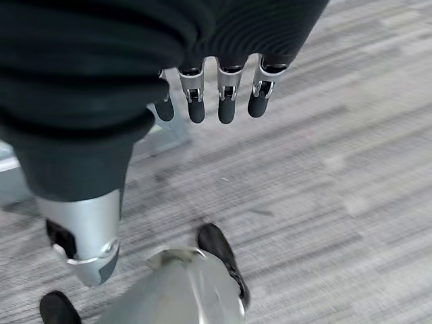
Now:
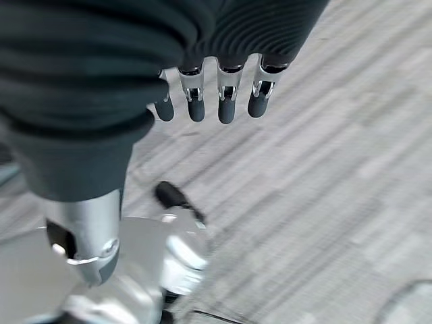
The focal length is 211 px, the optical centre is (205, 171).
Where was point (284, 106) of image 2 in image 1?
[403, 213]
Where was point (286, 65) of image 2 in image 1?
on the gripper
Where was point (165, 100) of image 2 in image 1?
on the gripper
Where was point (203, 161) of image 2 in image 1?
[273, 254]
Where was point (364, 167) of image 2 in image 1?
out of view
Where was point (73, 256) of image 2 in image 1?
on the gripper
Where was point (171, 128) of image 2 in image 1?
[242, 196]
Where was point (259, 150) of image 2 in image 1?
[355, 265]
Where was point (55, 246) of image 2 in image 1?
on the gripper
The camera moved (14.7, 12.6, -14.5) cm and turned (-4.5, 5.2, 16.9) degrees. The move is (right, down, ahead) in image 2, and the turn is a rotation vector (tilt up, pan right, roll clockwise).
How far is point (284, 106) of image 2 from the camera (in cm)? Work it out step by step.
Match in image 1: (403, 213)
Lens distortion: small
With the camera's turn undone = (403, 213) rotated by (4.5, -5.2, -16.9) degrees = (371, 142)
Parallax in x = 371 − 284 = 87 px
Pixels from centre = 371 − 205 = 166 px
Depth = (focal length × move right − pixels from centre × move ahead) ÷ parallax = (211 × 14.7 − 166 × (-14.5)) ÷ 87 = (3101.7 − (-2407)) ÷ 87 = 5508.7 ÷ 87 = 63.3 cm
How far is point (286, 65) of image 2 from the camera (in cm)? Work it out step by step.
Match in image 1: it moves with the camera, so can't triangulate
Depth by eye ≈ 11.2 cm
